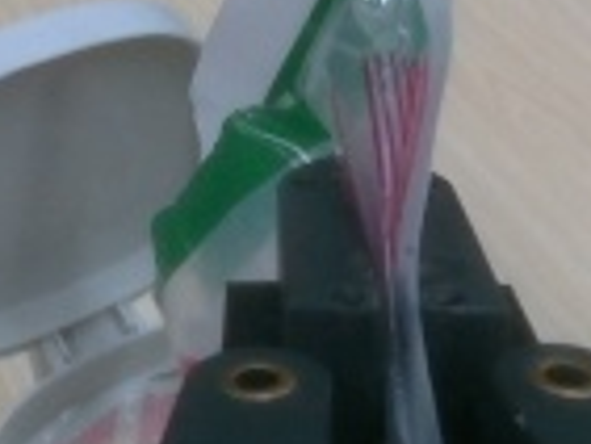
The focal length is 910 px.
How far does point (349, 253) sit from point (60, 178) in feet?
0.317

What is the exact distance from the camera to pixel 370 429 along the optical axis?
0.266 feet

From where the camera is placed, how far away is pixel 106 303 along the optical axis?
0.202 meters

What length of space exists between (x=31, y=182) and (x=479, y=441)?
11.5cm

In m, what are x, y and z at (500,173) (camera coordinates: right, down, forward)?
(0.084, -0.020, 0.376)

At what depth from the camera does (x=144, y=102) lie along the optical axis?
0.556 ft

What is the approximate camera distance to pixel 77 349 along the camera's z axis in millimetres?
199

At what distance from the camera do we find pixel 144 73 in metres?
0.163

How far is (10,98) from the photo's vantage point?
0.149 meters

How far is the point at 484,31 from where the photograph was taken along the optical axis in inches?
16.74

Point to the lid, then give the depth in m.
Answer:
(10, 169), 0.161 m

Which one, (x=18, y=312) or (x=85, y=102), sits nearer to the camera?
(x=85, y=102)

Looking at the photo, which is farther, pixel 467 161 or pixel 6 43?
pixel 467 161

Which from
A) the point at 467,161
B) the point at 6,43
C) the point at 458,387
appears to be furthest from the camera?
the point at 467,161

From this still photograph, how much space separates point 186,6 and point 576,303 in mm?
214

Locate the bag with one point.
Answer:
(341,23)

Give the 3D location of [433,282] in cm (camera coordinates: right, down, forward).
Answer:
(1.3, 0.5, 8.5)

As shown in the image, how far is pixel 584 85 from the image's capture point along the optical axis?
0.411 meters

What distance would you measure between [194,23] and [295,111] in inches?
11.63
